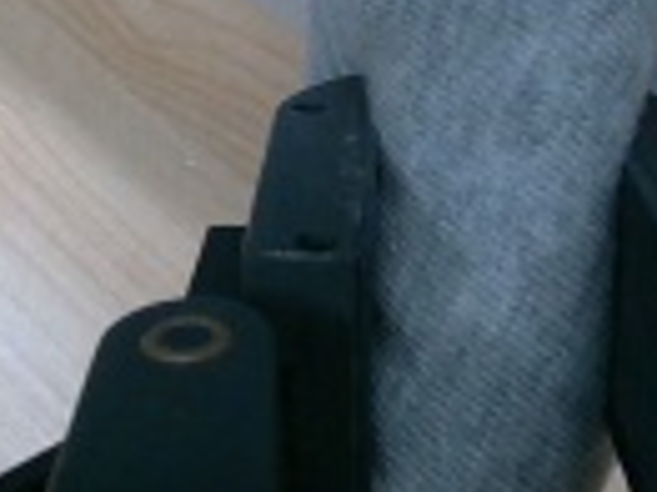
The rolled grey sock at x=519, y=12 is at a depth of 8 cm.
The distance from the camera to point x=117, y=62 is 23 cm.
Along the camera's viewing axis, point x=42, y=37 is 23 cm out.
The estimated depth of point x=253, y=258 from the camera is 7 cm.
